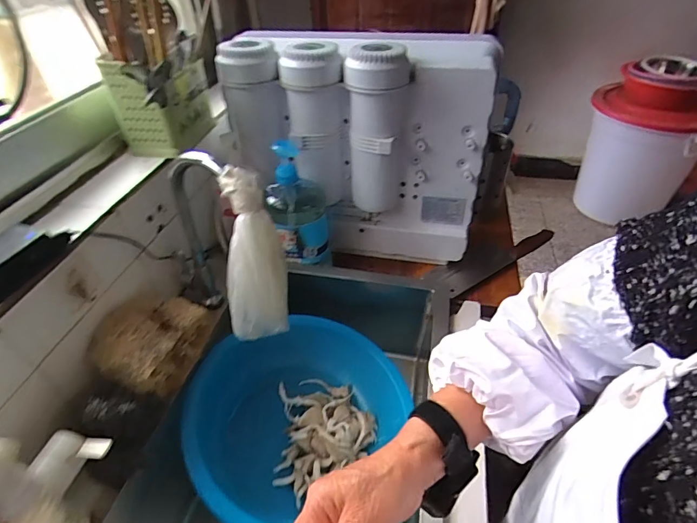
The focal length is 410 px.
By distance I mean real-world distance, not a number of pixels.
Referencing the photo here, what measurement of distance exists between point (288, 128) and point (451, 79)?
277mm

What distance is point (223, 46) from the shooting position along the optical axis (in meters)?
0.651

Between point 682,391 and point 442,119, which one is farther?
point 442,119

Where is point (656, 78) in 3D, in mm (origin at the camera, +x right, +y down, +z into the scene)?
(1295, -769, 1714)

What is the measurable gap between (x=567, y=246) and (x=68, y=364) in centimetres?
195.5

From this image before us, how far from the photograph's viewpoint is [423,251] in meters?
0.807

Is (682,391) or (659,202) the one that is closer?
(682,391)

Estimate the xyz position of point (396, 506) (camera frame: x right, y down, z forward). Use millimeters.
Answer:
(35, 181, 302)

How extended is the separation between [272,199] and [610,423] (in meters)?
0.575

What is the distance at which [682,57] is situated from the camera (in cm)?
169.7

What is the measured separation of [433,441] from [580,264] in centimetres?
18.7

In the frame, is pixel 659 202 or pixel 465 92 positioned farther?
pixel 659 202

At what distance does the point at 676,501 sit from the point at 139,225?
25.11 inches

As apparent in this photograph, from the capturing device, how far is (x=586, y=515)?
0.218 metres

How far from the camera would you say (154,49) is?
0.582 metres

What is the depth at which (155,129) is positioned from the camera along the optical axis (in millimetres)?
625

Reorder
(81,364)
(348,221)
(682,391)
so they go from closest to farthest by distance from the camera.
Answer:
(682,391) → (81,364) → (348,221)

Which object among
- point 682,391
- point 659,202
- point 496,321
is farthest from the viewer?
point 659,202

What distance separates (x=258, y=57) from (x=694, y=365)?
652mm

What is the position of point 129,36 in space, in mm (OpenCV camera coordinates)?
(-300, -309, 559)

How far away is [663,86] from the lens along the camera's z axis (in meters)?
1.704

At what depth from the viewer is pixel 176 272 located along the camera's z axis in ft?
2.183

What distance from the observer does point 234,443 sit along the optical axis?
2.091 feet
